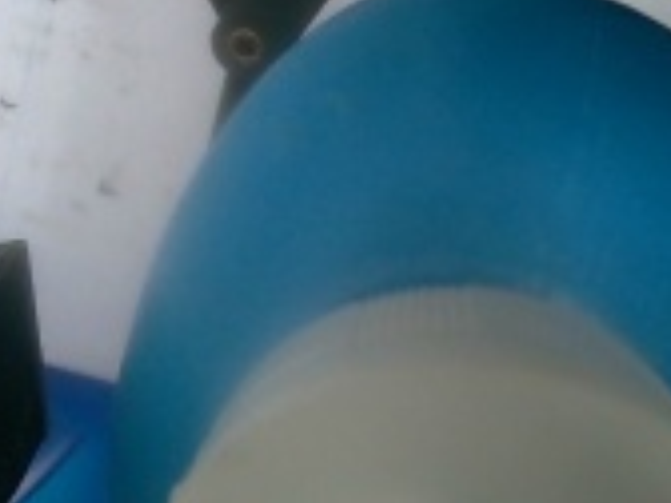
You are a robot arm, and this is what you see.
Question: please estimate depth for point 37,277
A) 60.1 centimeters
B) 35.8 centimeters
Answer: B

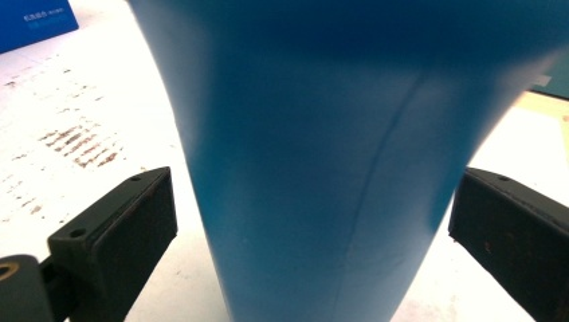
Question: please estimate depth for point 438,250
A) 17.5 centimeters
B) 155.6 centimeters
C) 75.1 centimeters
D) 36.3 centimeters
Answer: A

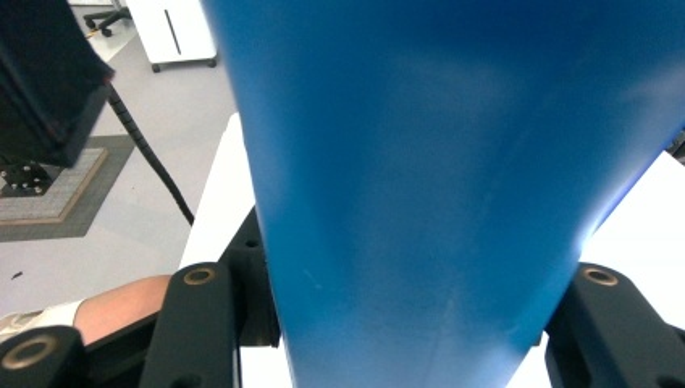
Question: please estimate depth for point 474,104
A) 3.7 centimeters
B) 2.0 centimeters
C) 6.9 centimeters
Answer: A

